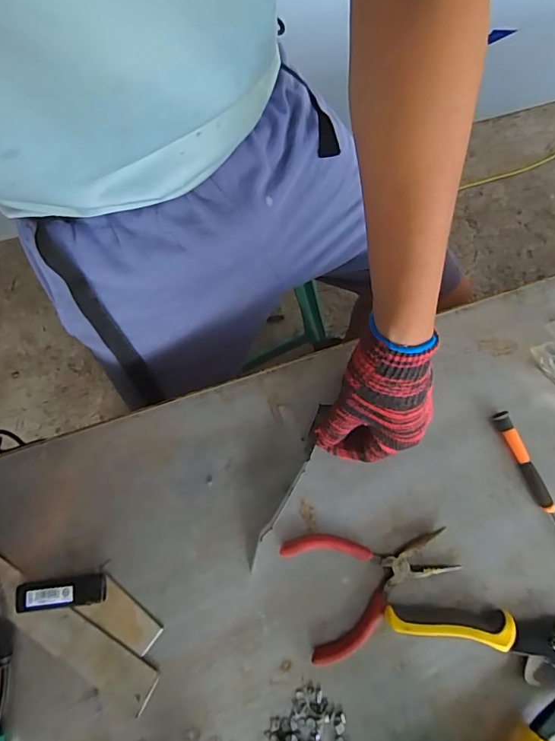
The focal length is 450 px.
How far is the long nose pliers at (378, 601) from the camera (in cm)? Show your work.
Edge pixels: (444, 527), (314, 663)
Actual size across the line of sight ≈ 17.0 cm
Size in pixels = sqrt((444 - 314)^2 + (663 - 527)^2) = 188 px
Depth = focal length * actual size / size in pixels = 450 * 17.0 / 188 = 40.7 cm
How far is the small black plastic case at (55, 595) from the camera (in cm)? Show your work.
Edge pixels: (15, 598), (106, 587)
Actual size across the line of sight ≈ 8.3 cm
Size in pixels = sqrt((106 - 15)^2 + (598 - 587)^2) = 92 px
Depth = focal length * actual size / size in pixels = 450 * 8.3 / 92 = 40.6 cm
